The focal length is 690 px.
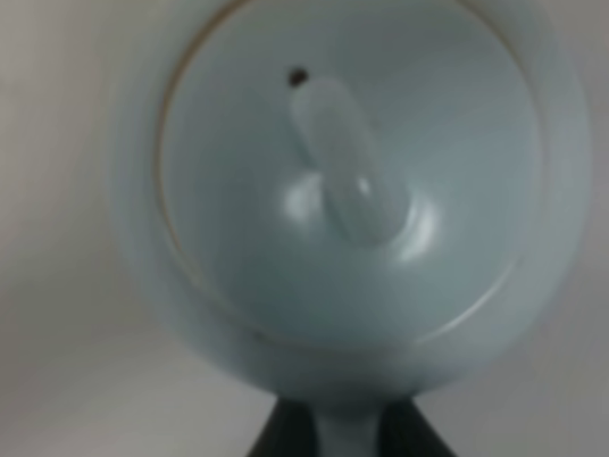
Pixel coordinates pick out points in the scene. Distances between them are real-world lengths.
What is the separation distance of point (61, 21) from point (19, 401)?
122mm

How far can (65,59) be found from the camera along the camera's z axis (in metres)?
0.17

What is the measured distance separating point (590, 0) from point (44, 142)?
22.3 centimetres

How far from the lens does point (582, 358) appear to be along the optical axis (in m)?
0.29

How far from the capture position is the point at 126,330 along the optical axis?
231 millimetres

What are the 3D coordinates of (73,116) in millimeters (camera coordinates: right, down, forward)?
(-58, -28, 176)

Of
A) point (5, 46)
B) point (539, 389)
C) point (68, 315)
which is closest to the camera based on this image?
point (5, 46)

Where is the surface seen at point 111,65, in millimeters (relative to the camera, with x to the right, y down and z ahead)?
(-48, -41, 174)

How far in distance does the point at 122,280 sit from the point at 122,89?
0.222 feet

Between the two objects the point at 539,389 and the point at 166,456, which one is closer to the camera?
the point at 166,456

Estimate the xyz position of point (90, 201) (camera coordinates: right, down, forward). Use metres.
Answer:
(-0.059, -0.007, 0.193)

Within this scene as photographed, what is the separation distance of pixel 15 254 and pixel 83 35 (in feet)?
0.20

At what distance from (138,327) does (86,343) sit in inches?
0.68

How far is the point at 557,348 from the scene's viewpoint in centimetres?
29.3

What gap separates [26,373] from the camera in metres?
0.21

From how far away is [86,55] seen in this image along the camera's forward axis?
169 mm

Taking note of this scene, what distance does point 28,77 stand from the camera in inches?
6.42

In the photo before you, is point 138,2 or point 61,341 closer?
point 138,2

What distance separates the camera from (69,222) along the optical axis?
193 millimetres

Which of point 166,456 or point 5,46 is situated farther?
point 166,456

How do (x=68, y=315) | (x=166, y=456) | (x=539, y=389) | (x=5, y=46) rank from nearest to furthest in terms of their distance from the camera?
(x=5, y=46)
(x=68, y=315)
(x=166, y=456)
(x=539, y=389)

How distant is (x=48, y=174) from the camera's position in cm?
18.0
